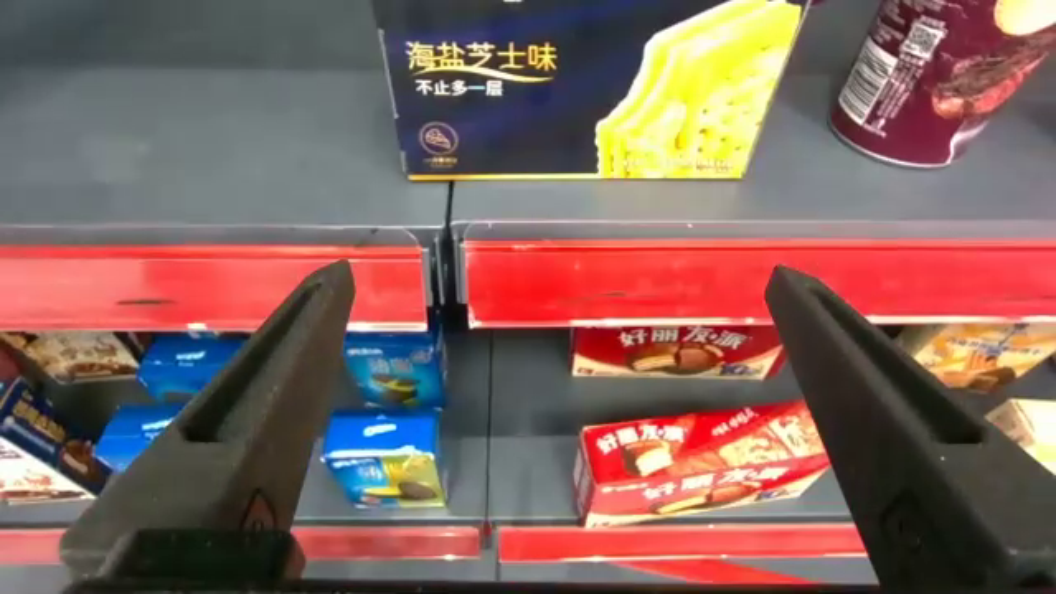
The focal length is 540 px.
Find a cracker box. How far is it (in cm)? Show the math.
Position in the image: (563, 89)
Opposite edges: (391, 89), (774, 89)
Size in the image = 774 - 391 = 383 px
Real size ≈ 15.8 cm
Depth = focal length * real size / size in the image = 540 * 15.8 / 383 = 22.3 cm
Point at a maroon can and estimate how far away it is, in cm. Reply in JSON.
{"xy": [951, 55], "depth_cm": 22.6}
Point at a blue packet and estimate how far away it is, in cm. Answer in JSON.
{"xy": [380, 444], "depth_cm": 46.3}
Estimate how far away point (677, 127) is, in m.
0.237
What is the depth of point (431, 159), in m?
0.248
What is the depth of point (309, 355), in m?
0.099
